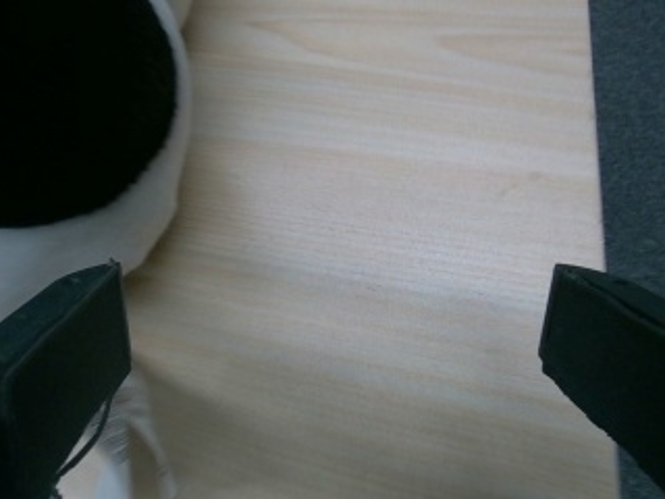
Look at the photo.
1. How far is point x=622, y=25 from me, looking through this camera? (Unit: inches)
43.9 inches
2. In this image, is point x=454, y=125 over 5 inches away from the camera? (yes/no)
yes
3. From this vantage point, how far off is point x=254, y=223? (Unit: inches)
6.2 inches
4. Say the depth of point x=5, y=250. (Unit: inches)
3.6 inches
